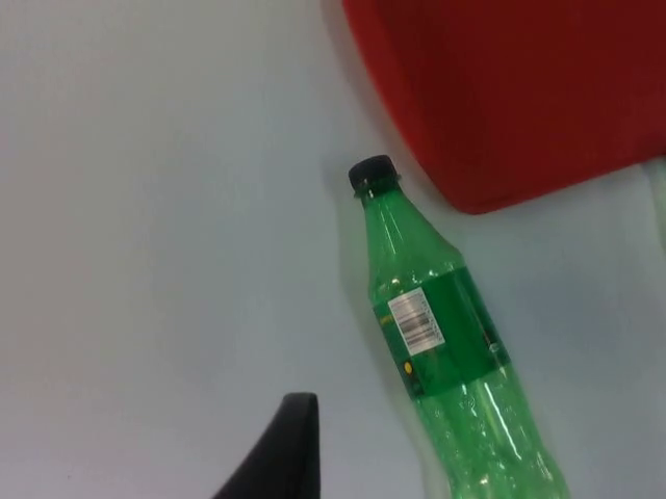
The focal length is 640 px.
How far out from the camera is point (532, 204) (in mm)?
461

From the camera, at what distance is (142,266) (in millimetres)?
389

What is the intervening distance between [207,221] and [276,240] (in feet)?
0.147

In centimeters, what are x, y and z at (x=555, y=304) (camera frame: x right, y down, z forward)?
(15.1, 3.0, 44.4)

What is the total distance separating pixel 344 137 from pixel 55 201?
189mm

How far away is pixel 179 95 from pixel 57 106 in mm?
75

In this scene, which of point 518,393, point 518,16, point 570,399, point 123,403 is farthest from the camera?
point 518,16

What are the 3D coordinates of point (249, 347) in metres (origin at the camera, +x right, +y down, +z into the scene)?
(-0.054, 0.053, 0.391)

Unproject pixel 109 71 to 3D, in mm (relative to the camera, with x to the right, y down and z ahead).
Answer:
(-147, -123, 416)

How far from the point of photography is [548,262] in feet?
1.481

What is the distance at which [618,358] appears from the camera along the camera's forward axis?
1.458 ft

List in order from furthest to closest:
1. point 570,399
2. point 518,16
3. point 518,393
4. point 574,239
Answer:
point 518,16
point 574,239
point 570,399
point 518,393

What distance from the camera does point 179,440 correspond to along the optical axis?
36.9cm

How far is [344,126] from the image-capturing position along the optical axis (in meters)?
0.443

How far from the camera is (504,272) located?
0.442m

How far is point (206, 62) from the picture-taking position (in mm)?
433

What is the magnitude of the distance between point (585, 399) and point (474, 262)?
4.62 inches

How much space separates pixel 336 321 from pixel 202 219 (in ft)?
0.351

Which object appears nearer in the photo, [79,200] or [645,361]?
[79,200]

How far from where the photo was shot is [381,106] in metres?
0.454

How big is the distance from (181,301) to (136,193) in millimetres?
74

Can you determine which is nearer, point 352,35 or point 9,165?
point 9,165

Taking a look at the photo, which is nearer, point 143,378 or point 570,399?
point 143,378
